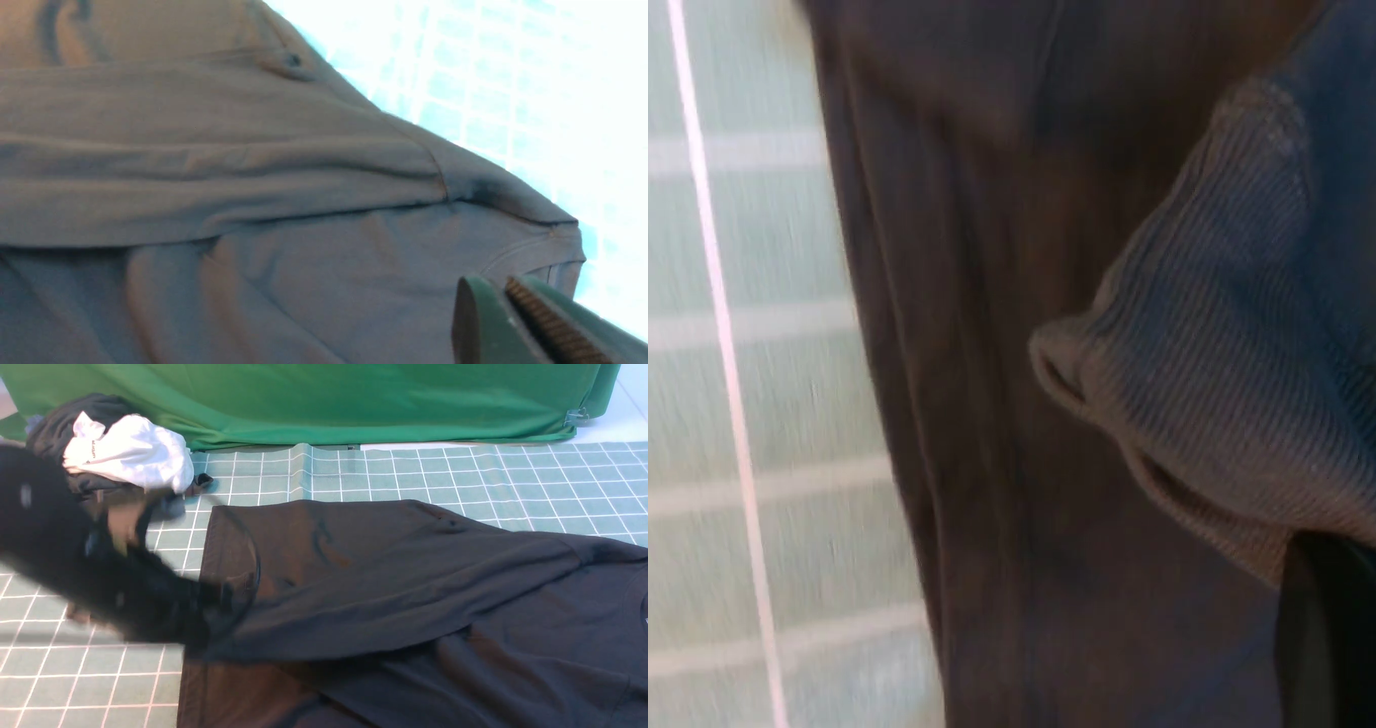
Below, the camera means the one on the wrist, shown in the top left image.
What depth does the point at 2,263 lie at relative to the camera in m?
0.308

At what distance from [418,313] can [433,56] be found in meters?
0.277

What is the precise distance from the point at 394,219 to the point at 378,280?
0.057 metres

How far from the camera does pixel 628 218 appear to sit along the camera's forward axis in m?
0.465

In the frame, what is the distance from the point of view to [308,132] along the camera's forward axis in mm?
410

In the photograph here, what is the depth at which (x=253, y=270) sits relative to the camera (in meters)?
0.347

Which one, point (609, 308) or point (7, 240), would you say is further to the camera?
point (609, 308)

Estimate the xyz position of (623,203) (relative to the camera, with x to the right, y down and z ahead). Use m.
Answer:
(0.297, 0.013, 0.472)

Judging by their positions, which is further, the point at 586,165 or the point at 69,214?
the point at 586,165

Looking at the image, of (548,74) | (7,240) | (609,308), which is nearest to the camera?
(7,240)

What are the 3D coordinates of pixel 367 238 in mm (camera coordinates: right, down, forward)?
(28, 40, 382)

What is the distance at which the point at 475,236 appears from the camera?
0.407 metres

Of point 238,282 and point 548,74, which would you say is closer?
point 238,282

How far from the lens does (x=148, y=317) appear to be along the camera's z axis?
0.317 meters

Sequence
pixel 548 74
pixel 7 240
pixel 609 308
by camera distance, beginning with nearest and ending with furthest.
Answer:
pixel 7 240
pixel 609 308
pixel 548 74

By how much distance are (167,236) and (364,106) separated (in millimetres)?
214

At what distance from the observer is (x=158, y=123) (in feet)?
1.222

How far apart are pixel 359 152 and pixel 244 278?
151mm

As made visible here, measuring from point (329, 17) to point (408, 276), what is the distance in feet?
0.919

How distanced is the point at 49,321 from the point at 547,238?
16.05 inches

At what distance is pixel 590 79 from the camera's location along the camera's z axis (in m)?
0.540

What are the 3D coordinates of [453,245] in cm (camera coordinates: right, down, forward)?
(10.4, 4.8, 39.8)

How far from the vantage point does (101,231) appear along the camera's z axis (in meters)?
0.332
